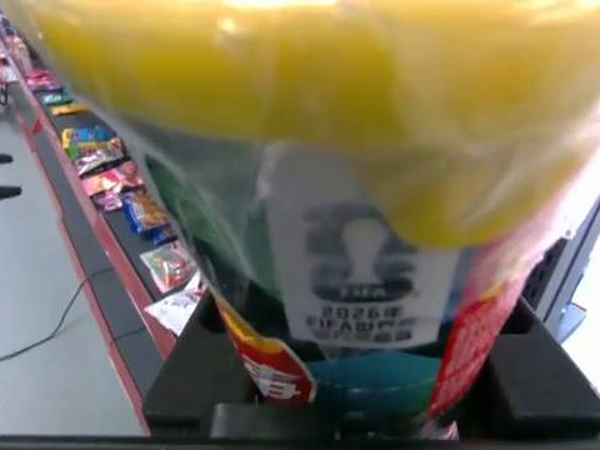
> Work out how far the surface at column 595, row 225 is from the camera's viewpoint. A rough figure will do. Write numbers in words.
Forty-seven centimetres
> Looking at this photo, what's the depth of the surface at column 193, row 298? A rough figure will do. Write numbers in words.
Sixty-nine centimetres
> The surface at column 544, row 293 vs the surface at column 164, row 401: is the first one nearer the camera?
No
> How far is the surface at column 544, row 293 from the surface at column 595, row 225? A rough figure will do. Write numbers in words.
Ten centimetres
